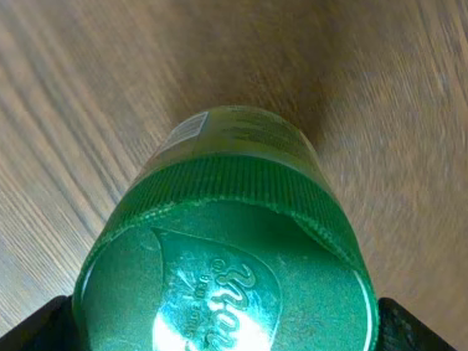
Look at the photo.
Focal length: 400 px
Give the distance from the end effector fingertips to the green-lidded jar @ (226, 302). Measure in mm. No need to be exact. Measured from the fingertips, the green-lidded jar @ (226, 302) is 15 millimetres away.
